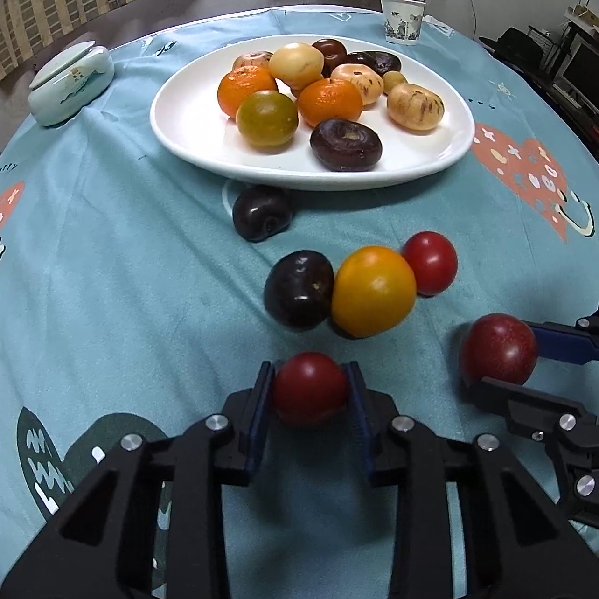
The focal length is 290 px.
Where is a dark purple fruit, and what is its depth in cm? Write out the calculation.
Location: (299, 285)
Endpoints: (294, 329), (302, 250)
Size in the image = sqrt((302 - 294)^2 + (329 - 250)^2) = 79 px
Actual size: about 3.5 cm
Depth = focal length * actual size / size in the image = 290 * 3.5 / 79 = 12.8 cm
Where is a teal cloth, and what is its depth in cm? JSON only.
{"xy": [120, 300], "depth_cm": 13.7}
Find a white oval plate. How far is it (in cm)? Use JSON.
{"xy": [187, 121], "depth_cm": 17.5}
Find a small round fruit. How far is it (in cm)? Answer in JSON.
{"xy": [268, 114], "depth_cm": 14.6}
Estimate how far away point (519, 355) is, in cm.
9.7
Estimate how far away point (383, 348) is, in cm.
13.5
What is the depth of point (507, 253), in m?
0.161
